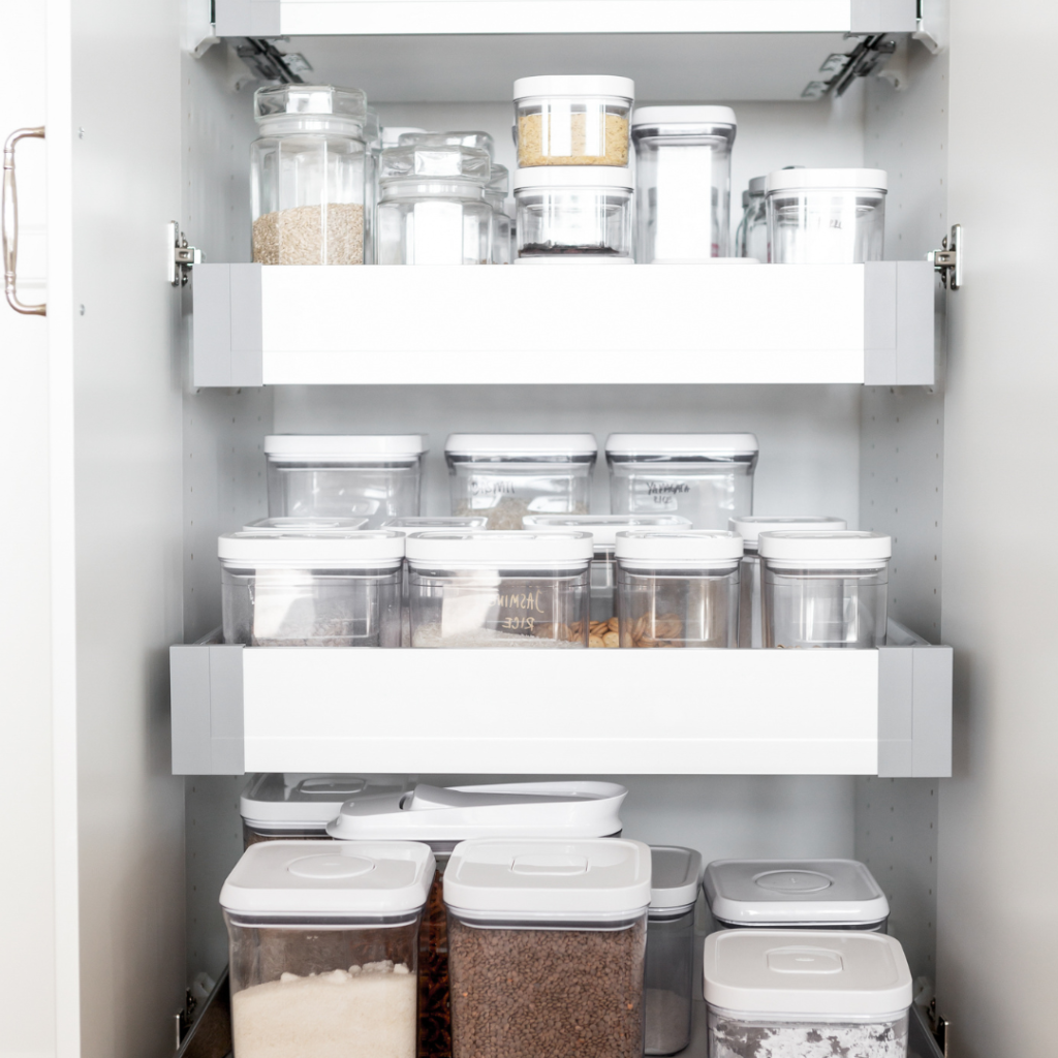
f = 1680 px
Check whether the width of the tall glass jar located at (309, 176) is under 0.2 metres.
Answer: Yes.
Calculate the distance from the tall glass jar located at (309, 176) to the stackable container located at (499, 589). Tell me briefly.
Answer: Estimated: 0.41 metres.
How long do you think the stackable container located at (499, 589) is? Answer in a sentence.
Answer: That's around 0.15 metres.
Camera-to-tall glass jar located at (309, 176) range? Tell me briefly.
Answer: Maybe 1.48 metres.
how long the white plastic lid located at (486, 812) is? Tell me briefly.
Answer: Probably 0.25 metres.
